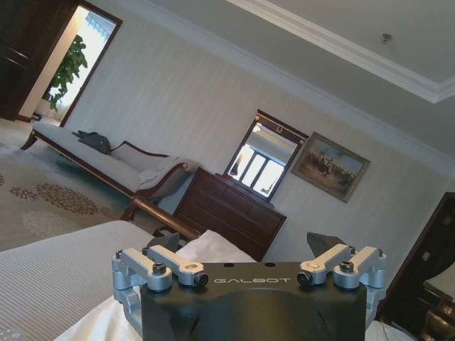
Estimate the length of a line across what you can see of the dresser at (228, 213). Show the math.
Real span: about 113.1 cm
Edge pixels: (186, 189), (272, 239)
Apparent span = sqrt((272 - 186)^2 + (239 - 189)^2) = 99 px
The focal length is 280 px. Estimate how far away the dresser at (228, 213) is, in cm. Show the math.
Depth = focal length * real span / apparent span = 280 * 113.1 / 99 = 319.9 cm
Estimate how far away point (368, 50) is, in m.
2.55
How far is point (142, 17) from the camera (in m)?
3.88
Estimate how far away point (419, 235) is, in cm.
344.8
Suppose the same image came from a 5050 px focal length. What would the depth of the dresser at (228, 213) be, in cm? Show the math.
Depth = focal length * real span / apparent span = 5050 * 113.1 / 99 = 5769.2 cm
